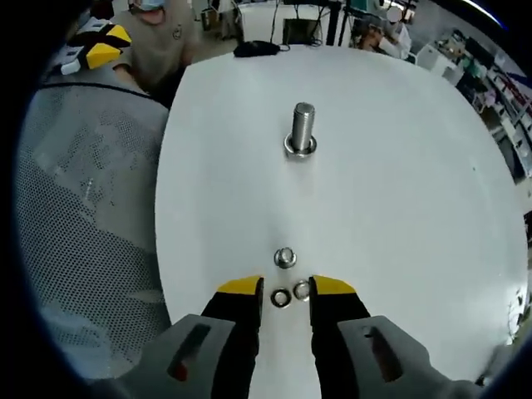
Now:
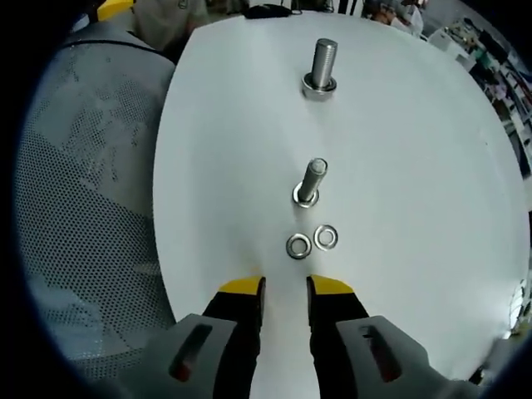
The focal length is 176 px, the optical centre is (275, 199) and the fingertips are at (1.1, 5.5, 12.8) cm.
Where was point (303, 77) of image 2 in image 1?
[285, 140]
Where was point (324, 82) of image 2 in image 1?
[304, 145]
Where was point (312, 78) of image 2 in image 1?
[292, 142]
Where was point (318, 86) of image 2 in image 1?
[299, 150]
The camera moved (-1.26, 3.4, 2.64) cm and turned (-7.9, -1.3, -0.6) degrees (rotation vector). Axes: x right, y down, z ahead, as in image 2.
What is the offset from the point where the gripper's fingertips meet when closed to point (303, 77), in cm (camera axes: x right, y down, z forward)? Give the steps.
Match in image 1: (285, 140)
Lens distortion: too large to triangulate
Depth by eye: about 15.0 cm
Right of the camera: about 2.9 cm
Down from the camera: about -12.7 cm
From the fingertips = (right, down, depth) - fingertips = (2.9, -12.7, 15.0) - (1.1, 5.5, 12.8) = (1.8, -18.2, 2.2) cm
Would closing now pinch that exact spot? no
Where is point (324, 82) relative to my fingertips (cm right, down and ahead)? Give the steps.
Match in image 1: (304, 145)
Lens distortion: too large to triangulate
Depth by eye: about 14.0 cm
Right of the camera: about 4.8 cm
Down from the camera: about -11.4 cm
From the fingertips = (right, down, depth) - fingertips = (4.8, -11.4, 14.0) - (1.1, 5.5, 12.8) = (3.7, -16.9, 1.2) cm
Would closing now pinch that exact spot? no
